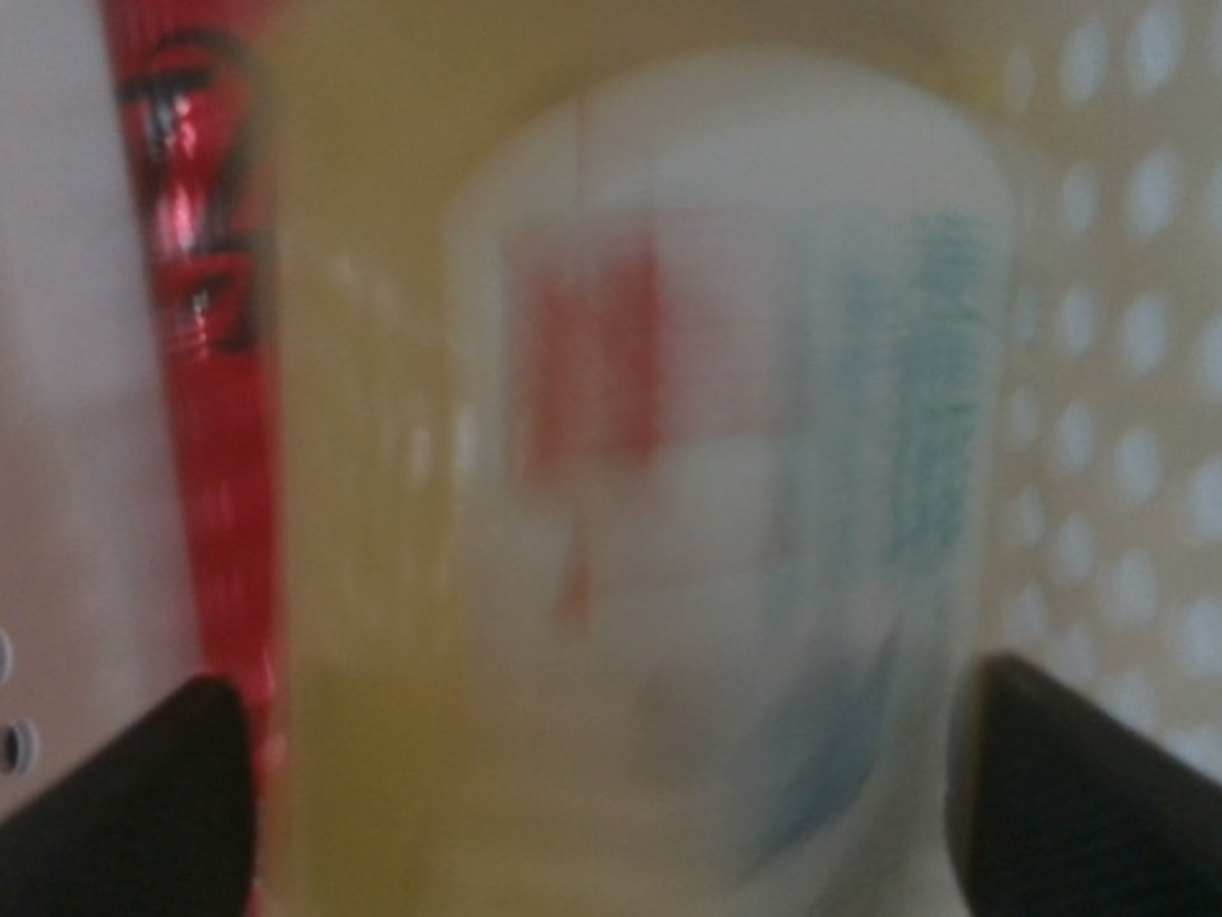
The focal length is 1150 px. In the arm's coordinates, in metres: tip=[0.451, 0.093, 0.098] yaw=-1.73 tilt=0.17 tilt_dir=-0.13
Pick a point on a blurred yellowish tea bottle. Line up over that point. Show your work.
Blurred yellowish tea bottle: pixel (637, 459)
Going straight down, the gripper lands at: (592, 519)
Error right in the image ≈ 0.009 m
Error up in the image ≈ 0.009 m
Image right, in the arm's axes = (cos(yaw), sin(yaw)) = (cos(-1.73), sin(-1.73)) = (-0.159, -0.987)
Image up, in the arm's axes = (-sin(yaw), cos(yaw)) = (0.987, -0.159)
Move = error right × image right + error up × image up = 0.009 × (-0.159, -0.987) + 0.009 × (0.987, -0.159) = (0.007, -0.010) m
Target = tip + move = (0.451, 0.093) + (0.007, -0.010) = (0.458, 0.083) m
Length of the move = √(0.007² + (-0.010)²) = 0.012 m
Lined up to begin with (within 0.02 m)? 0.012 < 0.02, so yes
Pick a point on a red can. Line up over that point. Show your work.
Red can: pixel (192, 306)
Going straight down, the gripper lands at: (592, 519)
Error right in the image ≈ -0.068 m
Error up in the image ≈ 0.040 m
Image right, in the arm's axes = (cos(yaw), sin(yaw)) = (cos(-1.73), sin(-1.73)) = (-0.159, -0.987)
Image up, in the arm's axes = (-sin(yaw), cos(yaw)) = (0.987, -0.159)
Move = error right × image right + error up × image up = -0.068 × (-0.159, -0.987) + 0.040 × (0.987, -0.159) = (0.050, 0.061) m
Target = tip + move = (0.451, 0.093) + (0.050, 0.061) = (0.501, 0.154) m
Length of the move = √(0.050² + 0.061²) = 0.079 m
Lined up to begin with (within 0.02 m)? 0.079 ≥ 0.02, so no
